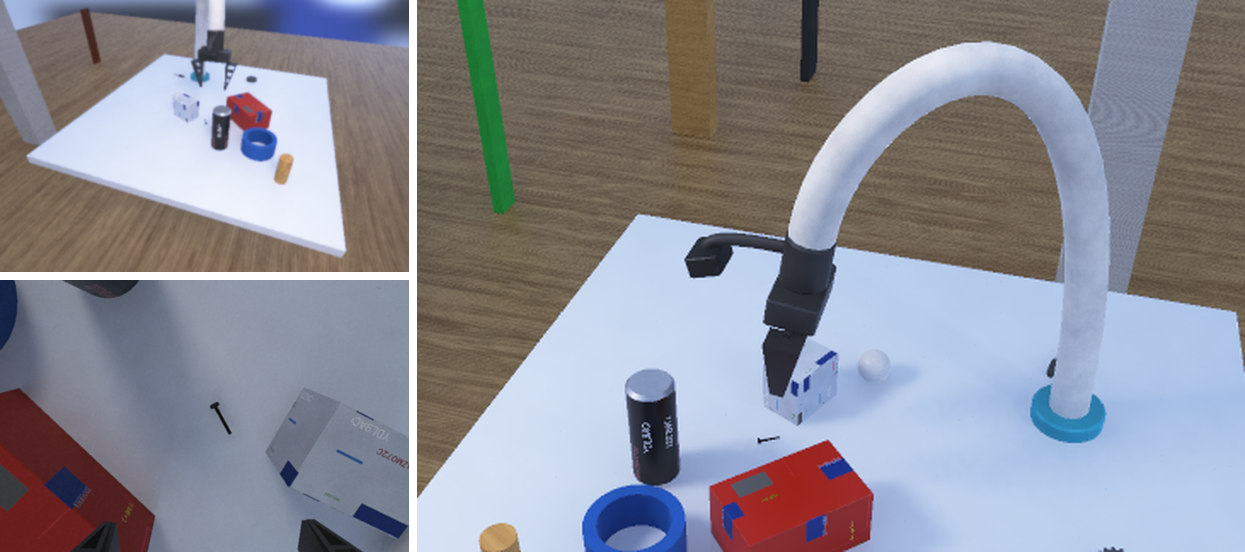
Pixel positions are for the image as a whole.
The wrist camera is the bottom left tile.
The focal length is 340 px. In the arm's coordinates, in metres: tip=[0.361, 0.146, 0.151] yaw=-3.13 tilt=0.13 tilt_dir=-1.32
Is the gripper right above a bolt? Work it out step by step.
Bolt: at (220, 416)
Where the gripper would land: (201, 447)
Gap right in the image ≈ 0.014 m
Gap up in the image ≈ 0.026 m
Image right, in the arm's axes = (cos(yaw), sin(yaw)) = (cos(-3.13), sin(-3.13)) = (-1.000, -0.012)
Image up, in the arm's axes = (-sin(yaw), cos(yaw)) = (0.012, -1.000)
Move = gap right × image right + gap up × image up = 0.014 × (-1.000, -0.012) + 0.026 × (0.012, -1.000) = (-0.014, -0.026) m
Target = tip + move = (0.361, 0.146) + (-0.014, -0.026) = (0.347, 0.120) m
Distance to move = √((-0.014)² + (-0.026)²) = 0.030 m
Lined up (within 0.02 m)? 0.030 ≥ 0.02, so no
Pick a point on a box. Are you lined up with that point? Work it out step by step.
Box: at (355, 463)
Where the gripper would land: (201, 447)
Gap right in the image ≈ 0.085 m
Gap up in the image ≈ 0.012 m, ignoring height (the point only appears below the landing spot because of the viewpoint)
Image right, in the arm's axes = (cos(yaw), sin(yaw)) = (cos(-3.13), sin(-3.13)) = (-1.000, -0.012)
Image up, in the arm's axes = (-sin(yaw), cos(yaw)) = (0.012, -1.000)
Move = gap right × image right + gap up × image up = 0.085 × (-1.000, -0.012) + 0.012 × (0.012, -1.000) = (-0.085, -0.013) m
Target = tip + move = (0.361, 0.146) + (-0.085, -0.013) = (0.276, 0.133) m
Distance to move = √((-0.085)² + (-0.013)²) = 0.086 m
Lined up (within 0.02 m)? 0.086 ≥ 0.02, so no
